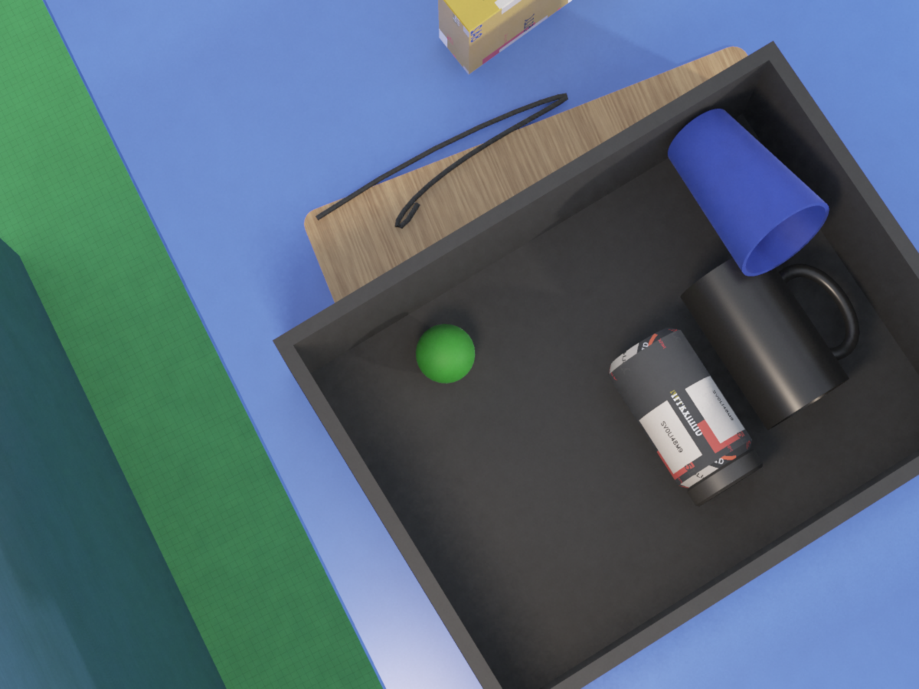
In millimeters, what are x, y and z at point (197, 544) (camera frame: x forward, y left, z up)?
(2090, 317, -243)

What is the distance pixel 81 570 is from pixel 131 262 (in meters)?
0.699

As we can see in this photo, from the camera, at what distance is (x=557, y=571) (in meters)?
1.236

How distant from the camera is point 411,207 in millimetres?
1289

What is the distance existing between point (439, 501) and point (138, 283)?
3.285ft

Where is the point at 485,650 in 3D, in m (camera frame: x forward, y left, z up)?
(1.226, -0.018, -0.217)

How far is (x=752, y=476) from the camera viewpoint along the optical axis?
1.249 meters

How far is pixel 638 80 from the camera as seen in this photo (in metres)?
1.309

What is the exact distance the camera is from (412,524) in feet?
4.077

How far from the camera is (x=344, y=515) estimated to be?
4.097ft

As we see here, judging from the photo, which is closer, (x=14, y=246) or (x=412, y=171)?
(x=412, y=171)

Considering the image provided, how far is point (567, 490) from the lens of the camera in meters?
1.247

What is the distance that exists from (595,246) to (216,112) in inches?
11.96

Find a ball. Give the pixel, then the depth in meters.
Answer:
(445, 353), 1.223 meters

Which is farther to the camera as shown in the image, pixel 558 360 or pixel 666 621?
pixel 558 360

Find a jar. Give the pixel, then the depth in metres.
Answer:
(685, 415), 1.196 metres

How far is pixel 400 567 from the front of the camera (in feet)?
4.074

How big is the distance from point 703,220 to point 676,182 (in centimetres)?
3.5

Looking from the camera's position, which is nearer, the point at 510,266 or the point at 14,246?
the point at 510,266
